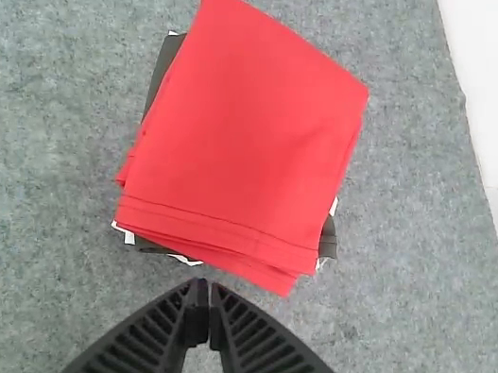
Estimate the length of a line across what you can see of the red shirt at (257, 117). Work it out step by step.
True size ≈ 18.0 cm
Edges: (209, 264), (287, 26)
Size in pixels = sqrt((287 - 209)^2 + (264 - 26)^2) = 250 px
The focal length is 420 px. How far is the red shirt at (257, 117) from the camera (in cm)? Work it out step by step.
Distance from the camera = focal length * true size / size in pixels = 420 * 18.0 / 250 = 30.2 cm
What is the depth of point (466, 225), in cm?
42.8
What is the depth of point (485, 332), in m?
0.420
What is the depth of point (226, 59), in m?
0.289
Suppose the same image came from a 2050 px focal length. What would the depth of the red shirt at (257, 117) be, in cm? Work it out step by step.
Distance from the camera = focal length * true size / size in pixels = 2050 * 18.0 / 250 = 147.6 cm
